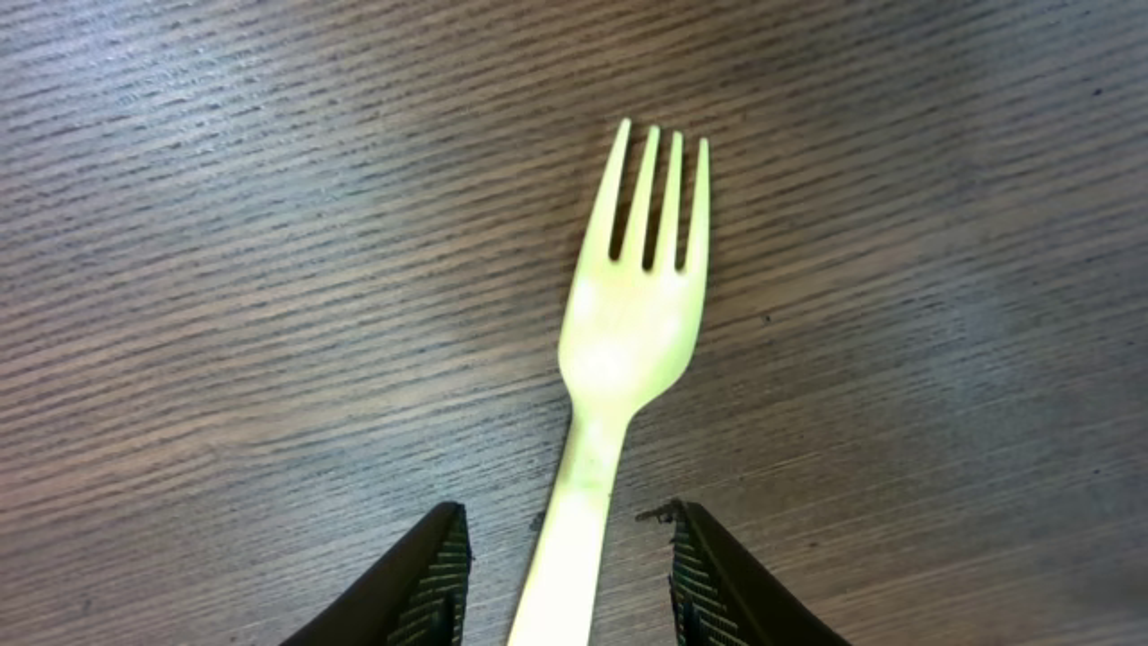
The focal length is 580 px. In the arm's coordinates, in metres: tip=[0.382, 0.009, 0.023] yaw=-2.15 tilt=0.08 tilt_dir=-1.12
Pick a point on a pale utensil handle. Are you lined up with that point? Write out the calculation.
Pale utensil handle: at (556, 607)
Spot straight below the gripper: (565, 421)
Gap right in the picture ≈ -0.002 m
Gap up in the picture ≈ -0.049 m
Picture right, in the arm's axes = (cos(yaw), sin(yaw)) = (cos(-2.15), sin(-2.15)) = (-0.547, -0.837)
Picture up, in the arm's axes = (-sin(yaw), cos(yaw)) = (0.837, -0.547)
Move = gap right × picture right + gap up × picture up = -0.002 × (-0.547, -0.837) + (-0.049) × (0.837, -0.547) = (-0.040, 0.028) m
Goal = tip + move = (0.382, 0.009) + (-0.040, 0.028) = (0.342, 0.037) m
Distance to move = √((-0.040)² + 0.028²) = 0.049 m
Lined up (within 0.02 m)? 0.049 ≥ 0.02, so no
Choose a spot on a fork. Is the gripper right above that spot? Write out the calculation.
Fork: at (628, 340)
Spot straight below the gripper: (565, 421)
Gap right in the picture ≈ 0.012 m
Gap up in the picture ≈ 0.021 m
Picture right, in the arm's axes = (cos(yaw), sin(yaw)) = (cos(-2.15), sin(-2.15)) = (-0.547, -0.837)
Picture up, in the arm's axes = (-sin(yaw), cos(yaw)) = (0.837, -0.547)
Move = gap right × picture right + gap up × picture up = 0.012 × (-0.547, -0.837) + 0.021 × (0.837, -0.547) = (0.011, -0.022) m
Goal = tip + move = (0.382, 0.009) + (0.011, -0.022) = (0.393, -0.013) m
Distance to move = √(0.011² + (-0.022)²) = 0.025 m
Lined up (within 0.02 m)? 0.025 ≥ 0.02, so no
